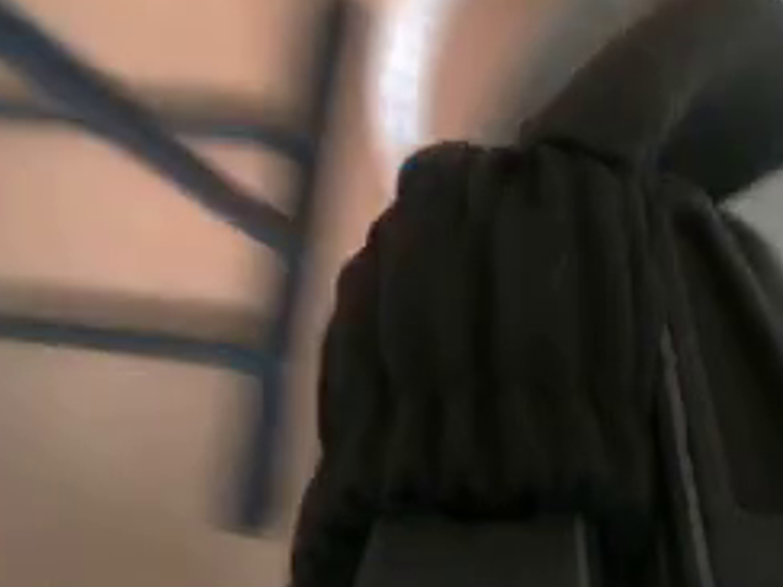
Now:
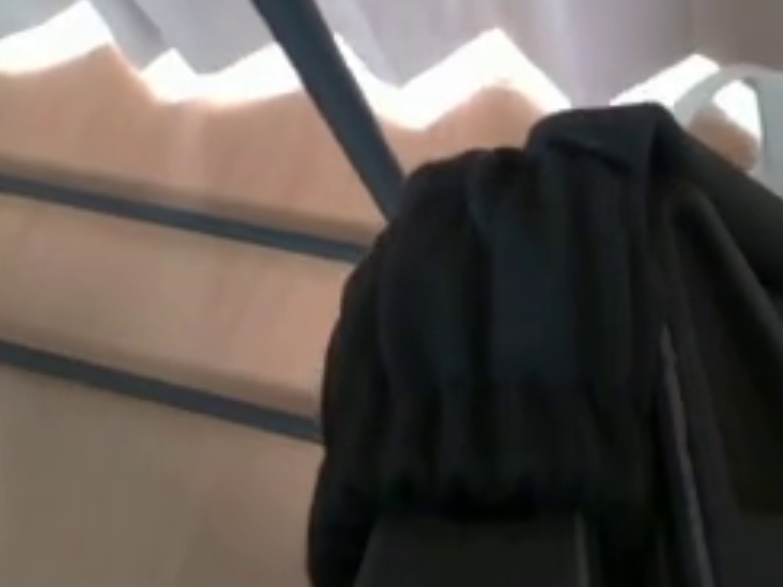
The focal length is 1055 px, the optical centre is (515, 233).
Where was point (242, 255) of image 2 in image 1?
out of view
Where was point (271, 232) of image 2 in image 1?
out of view
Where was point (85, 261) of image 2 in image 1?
out of view
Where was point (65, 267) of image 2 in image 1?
out of view
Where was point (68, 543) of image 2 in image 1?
out of view
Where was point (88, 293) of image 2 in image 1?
out of view
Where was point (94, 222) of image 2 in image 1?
out of view
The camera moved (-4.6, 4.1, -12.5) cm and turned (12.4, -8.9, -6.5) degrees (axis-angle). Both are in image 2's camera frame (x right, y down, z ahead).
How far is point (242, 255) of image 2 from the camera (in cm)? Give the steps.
Same point in image 1: out of view, so can't triangulate
Depth by eye ≈ 100.4 cm
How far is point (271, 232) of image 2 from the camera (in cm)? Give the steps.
Same point in image 1: out of view, so can't triangulate
Depth by eye ≈ 100.1 cm
